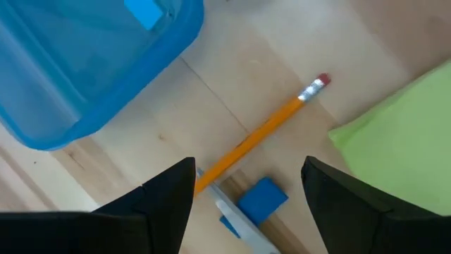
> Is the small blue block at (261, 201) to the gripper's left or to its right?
right
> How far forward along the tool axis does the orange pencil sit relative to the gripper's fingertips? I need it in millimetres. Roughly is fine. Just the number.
31
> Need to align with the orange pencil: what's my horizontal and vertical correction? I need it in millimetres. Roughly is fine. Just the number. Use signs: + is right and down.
[+19, -14]
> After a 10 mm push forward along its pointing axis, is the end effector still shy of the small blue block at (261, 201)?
yes
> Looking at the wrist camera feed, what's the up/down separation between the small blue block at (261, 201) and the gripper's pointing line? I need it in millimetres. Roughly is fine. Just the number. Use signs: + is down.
+39
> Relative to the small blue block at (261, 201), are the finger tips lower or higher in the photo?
higher
